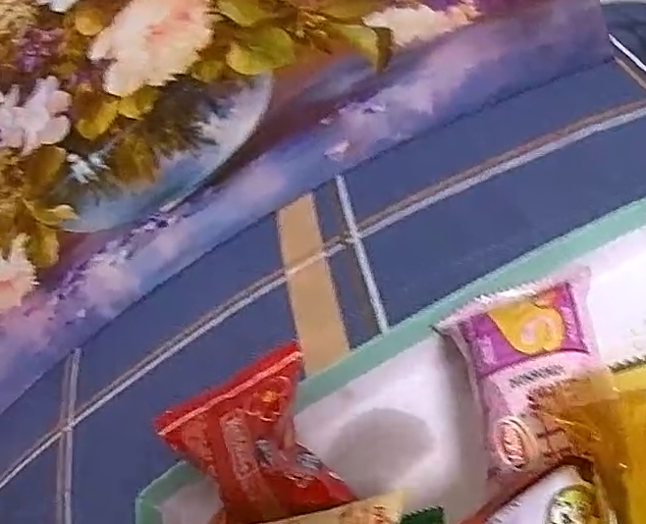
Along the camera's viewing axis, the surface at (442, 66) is 0.356 m out.
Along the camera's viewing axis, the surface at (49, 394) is 0.438 m out.
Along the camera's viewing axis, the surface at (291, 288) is 0.348 m out.
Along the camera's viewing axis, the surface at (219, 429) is 0.238 m out.
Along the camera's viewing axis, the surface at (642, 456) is 0.131 m out.
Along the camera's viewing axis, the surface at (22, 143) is 0.360 m out.
